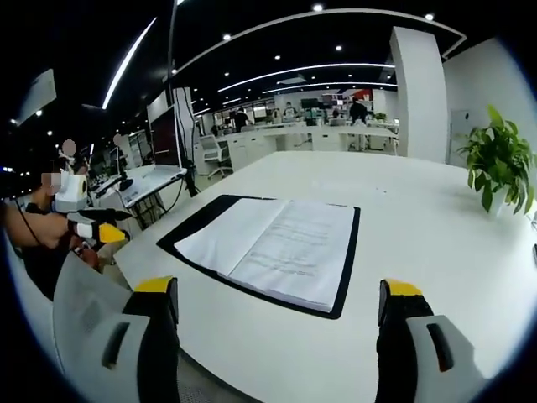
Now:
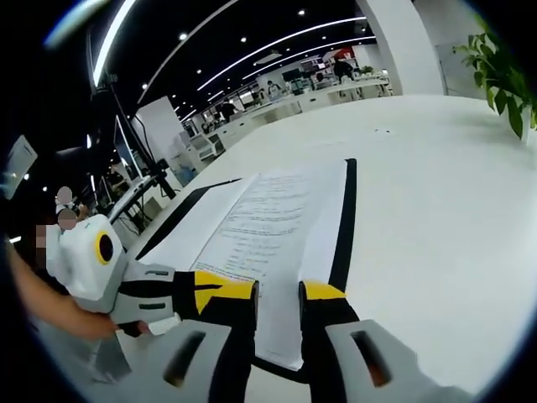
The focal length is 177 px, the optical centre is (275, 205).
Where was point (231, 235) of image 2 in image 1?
[276, 240]
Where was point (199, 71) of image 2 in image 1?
[226, 74]
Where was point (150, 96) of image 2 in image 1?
[174, 83]
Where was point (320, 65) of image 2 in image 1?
[339, 102]
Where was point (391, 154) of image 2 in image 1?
[383, 211]
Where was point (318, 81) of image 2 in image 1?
[333, 116]
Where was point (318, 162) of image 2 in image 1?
[334, 204]
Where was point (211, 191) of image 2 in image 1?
[244, 202]
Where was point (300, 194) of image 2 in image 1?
[324, 224]
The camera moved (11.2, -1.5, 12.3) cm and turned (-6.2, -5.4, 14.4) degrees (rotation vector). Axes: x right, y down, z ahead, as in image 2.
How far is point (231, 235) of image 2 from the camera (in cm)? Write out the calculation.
Same point in image 1: (276, 240)
Lens distortion: small
Corrected for the turn = (276, 240) rotated by (6.2, 5.4, -14.4) degrees = (299, 217)
Shift in x = 299 - 231 = 68 px
Pixels from centre = 299 - 275 = 24 px
Depth = (focal length * move right - pixels from centre * move ahead) / shift = (177 * 11.2 - 24 * 12.3) / 68 = (1982.4 - 295.2) / 68 = 1687.2 / 68 = 24.8 cm
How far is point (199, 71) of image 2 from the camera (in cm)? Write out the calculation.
Same point in image 1: (226, 74)
Lens distortion: too large to triangulate
Depth: about 353.8 cm
